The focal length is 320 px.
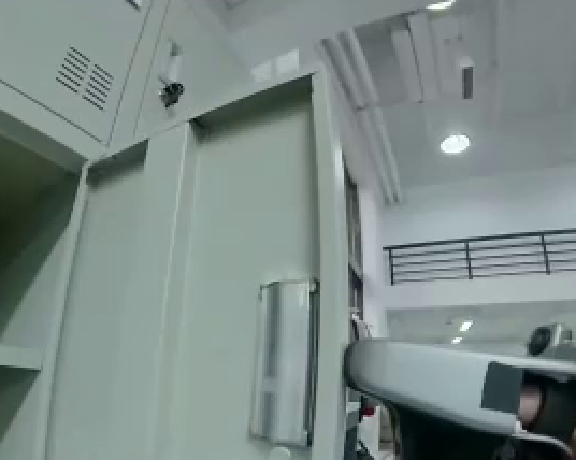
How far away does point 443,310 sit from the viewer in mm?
5776

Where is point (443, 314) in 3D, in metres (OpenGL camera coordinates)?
(2.905, -1.423, -5.850)

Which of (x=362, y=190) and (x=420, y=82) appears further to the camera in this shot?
(x=362, y=190)

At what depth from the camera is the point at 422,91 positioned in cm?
513.2

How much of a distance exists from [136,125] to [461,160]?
266.74 inches

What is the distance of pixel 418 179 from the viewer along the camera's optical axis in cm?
663.8

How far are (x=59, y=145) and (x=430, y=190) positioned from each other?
23.677 ft

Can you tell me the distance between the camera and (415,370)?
12.6 centimetres

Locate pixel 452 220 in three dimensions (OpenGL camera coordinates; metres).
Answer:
(3.143, 0.269, -6.342)

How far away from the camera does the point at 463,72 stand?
4702 millimetres

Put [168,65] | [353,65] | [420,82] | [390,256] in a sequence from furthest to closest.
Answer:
[390,256] → [420,82] → [353,65] → [168,65]

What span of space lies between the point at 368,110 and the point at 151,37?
507.2 cm

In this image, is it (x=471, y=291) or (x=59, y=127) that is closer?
(x=59, y=127)

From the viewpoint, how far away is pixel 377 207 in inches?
265.97

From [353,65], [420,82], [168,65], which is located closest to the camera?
[168,65]

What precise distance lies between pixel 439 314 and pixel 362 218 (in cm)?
229.0

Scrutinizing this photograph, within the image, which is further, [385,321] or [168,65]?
[385,321]

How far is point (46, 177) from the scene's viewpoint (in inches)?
13.82

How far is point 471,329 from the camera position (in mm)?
5585

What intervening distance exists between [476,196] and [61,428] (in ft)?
23.84

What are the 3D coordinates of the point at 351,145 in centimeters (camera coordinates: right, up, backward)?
(104.5, 138.7, -556.4)

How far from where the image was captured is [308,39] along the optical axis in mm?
1577

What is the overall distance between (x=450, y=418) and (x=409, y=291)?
6.49 metres
